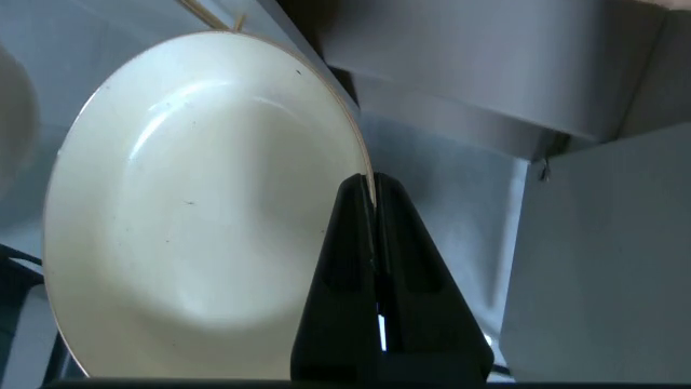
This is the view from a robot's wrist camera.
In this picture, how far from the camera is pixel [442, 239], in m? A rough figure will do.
About 0.85 metres.
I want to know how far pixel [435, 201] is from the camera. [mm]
About 848 millimetres.
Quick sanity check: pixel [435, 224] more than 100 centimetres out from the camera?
No.
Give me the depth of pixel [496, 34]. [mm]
About 457 millimetres.
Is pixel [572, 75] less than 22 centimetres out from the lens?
No.
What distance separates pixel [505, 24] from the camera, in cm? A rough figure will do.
About 45 centimetres.
